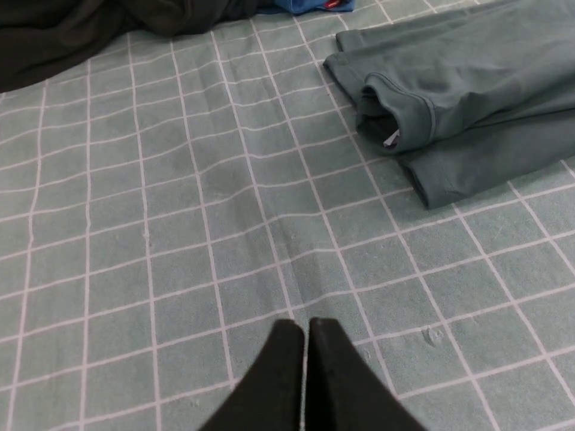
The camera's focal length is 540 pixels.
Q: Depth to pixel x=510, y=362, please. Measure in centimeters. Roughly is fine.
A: 32 cm
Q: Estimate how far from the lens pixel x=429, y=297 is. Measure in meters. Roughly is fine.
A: 0.36 m
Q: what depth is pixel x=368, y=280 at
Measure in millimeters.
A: 377 mm
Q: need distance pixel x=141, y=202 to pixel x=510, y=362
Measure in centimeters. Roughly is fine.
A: 31 cm
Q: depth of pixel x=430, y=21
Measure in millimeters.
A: 567 mm
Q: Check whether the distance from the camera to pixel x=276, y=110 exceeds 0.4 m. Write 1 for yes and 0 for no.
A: 1
